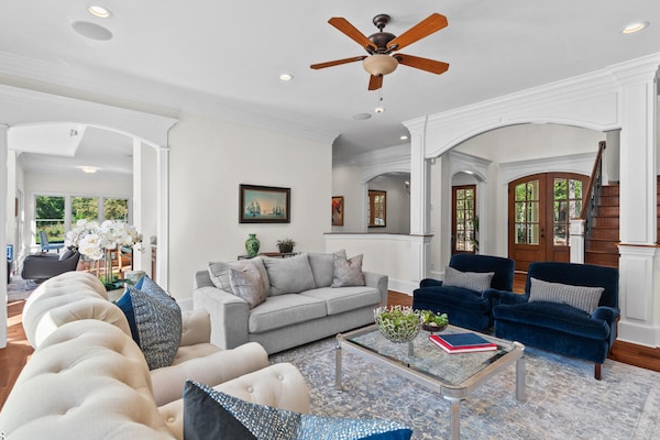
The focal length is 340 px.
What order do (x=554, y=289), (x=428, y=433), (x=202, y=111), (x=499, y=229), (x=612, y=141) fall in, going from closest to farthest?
(x=428, y=433)
(x=554, y=289)
(x=202, y=111)
(x=612, y=141)
(x=499, y=229)

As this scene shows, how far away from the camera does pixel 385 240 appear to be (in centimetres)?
605

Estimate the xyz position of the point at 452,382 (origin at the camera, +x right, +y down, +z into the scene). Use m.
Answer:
(0.67, 0.89, 1.86)

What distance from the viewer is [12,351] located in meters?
3.08

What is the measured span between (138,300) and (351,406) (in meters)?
1.53

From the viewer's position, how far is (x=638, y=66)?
11.1 ft

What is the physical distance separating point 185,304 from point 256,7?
3497mm

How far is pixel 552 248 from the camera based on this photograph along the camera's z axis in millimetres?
7222

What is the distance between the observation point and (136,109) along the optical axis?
3.97m

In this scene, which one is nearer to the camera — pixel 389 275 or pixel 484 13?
pixel 484 13

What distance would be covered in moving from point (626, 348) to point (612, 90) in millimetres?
2600

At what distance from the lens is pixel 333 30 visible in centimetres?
278

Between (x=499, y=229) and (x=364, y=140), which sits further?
(x=499, y=229)

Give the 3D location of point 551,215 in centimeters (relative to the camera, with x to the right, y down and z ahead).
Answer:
(465, -10, 725)

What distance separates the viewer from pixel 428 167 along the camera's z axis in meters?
5.32

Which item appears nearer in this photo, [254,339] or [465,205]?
[254,339]

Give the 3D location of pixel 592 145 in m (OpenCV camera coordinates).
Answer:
(5.06, -1.43, 6.70)

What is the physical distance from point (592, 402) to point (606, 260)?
3.06 m

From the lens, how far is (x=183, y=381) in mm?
1533

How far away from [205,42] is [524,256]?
7.48 meters

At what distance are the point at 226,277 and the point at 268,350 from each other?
30.4 inches

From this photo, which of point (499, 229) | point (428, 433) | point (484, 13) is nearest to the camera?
point (428, 433)

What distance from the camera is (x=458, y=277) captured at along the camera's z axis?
3.90 m
